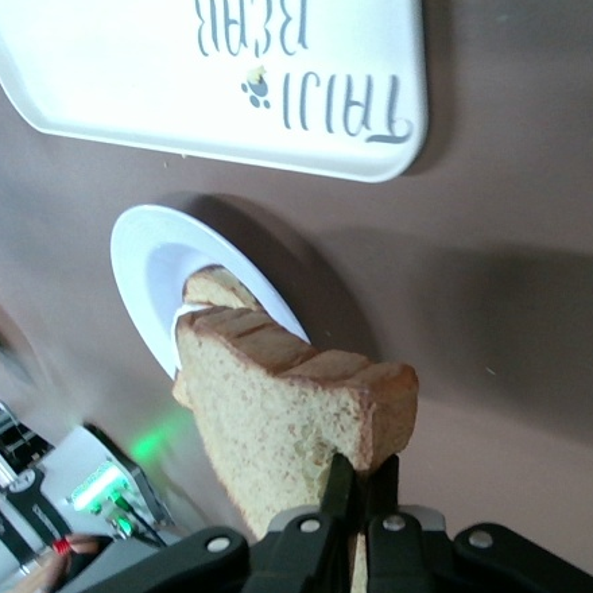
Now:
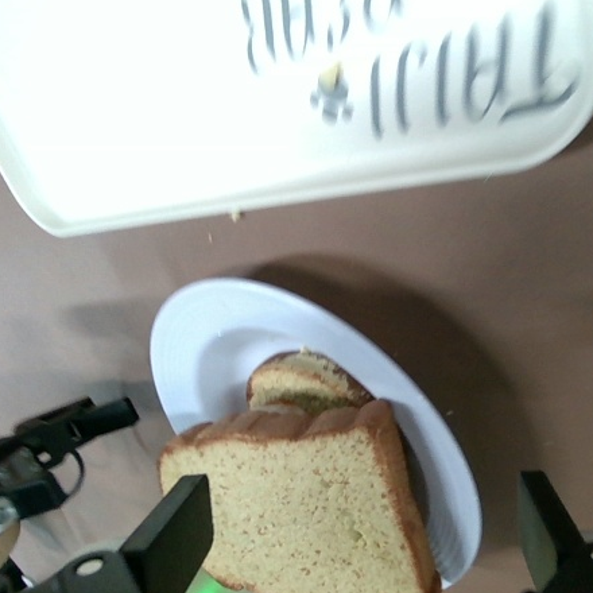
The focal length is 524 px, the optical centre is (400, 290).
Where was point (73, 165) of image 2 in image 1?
[57, 78]
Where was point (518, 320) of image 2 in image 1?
[373, 279]
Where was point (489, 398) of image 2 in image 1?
[354, 329]
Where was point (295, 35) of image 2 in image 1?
[233, 38]
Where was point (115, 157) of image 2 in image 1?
[92, 83]
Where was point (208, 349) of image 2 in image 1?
[155, 253]
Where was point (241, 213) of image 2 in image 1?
[188, 156]
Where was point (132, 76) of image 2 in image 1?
[109, 25]
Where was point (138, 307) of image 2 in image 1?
[106, 204]
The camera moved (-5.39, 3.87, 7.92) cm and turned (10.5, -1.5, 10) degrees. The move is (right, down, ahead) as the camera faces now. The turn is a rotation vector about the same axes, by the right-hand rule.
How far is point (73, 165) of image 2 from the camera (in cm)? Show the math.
In image 1: (57, 78)
Lens distortion: small
With the camera's turn undone = (57, 78) rotated by (-10.5, 1.5, -10) degrees = (69, 242)
Shift in y = 242 - 165 = 77 px
Pixels from centre = 242 - 290 = -48 px
Depth = (focal length * move down - pixels from centre * move ahead) / shift = (524 * 3.87 - (-48) * 7.92) / 77 = (2027.88 - (-380.16)) / 77 = 2408.04 / 77 = 31.3 cm
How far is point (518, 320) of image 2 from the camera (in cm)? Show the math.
In image 1: (373, 279)
Lens distortion: small
With the camera's turn undone = (373, 279) rotated by (-10.5, 1.5, -10) degrees = (393, 379)
Shift in x = 393 - 518 = -125 px
Pixels from centre = 393 - 400 = -7 px
Depth = (focal length * move right - pixels from centre * move ahead) / shift = (524 * (-5.39) - (-7) * 7.92) / (-125) = (-2824.36 - (-55.44)) / (-125) = -2768.92 / (-125) = 22.2 cm
